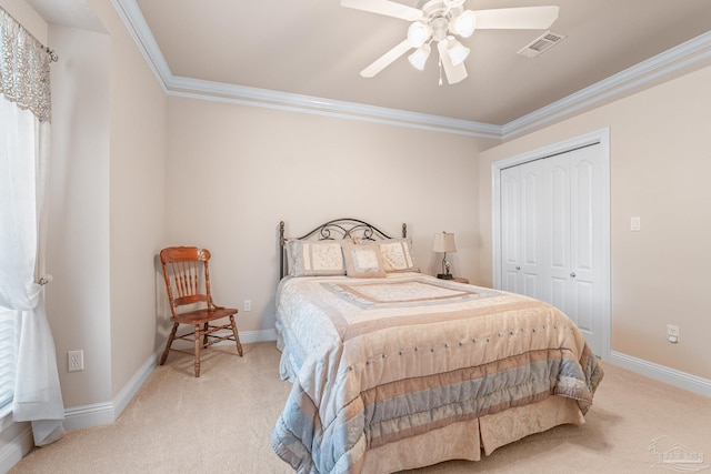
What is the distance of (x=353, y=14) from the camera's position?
218 centimetres

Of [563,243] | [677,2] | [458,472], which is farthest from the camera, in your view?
[563,243]

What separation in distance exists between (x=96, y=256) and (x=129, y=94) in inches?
45.8

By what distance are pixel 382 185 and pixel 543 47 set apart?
2025 millimetres

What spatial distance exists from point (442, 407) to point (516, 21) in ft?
6.89

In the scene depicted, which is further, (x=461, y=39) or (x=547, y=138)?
(x=547, y=138)

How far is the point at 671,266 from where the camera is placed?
239 cm

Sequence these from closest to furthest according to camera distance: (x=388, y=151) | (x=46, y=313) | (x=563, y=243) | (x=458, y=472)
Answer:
(x=458, y=472) < (x=46, y=313) < (x=563, y=243) < (x=388, y=151)

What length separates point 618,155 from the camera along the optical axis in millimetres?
2729

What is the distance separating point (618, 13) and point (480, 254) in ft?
9.36

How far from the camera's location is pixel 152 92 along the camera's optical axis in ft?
8.70

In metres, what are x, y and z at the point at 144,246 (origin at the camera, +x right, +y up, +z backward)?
(-1.70, -0.08, -2.47)

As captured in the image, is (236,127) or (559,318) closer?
(559,318)

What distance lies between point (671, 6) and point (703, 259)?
5.90ft

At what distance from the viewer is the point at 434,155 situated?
13.6ft

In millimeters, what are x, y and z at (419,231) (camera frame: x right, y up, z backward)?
(844, 73, -4035)

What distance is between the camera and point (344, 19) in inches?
88.0

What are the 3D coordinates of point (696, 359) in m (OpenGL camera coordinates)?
(2.51, -0.90, -2.25)

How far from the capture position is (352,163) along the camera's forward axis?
12.2ft

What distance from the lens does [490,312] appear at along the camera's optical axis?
1652mm

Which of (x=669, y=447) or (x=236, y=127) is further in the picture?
(x=236, y=127)

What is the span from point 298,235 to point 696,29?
3811 millimetres

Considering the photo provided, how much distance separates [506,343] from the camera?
1574 millimetres
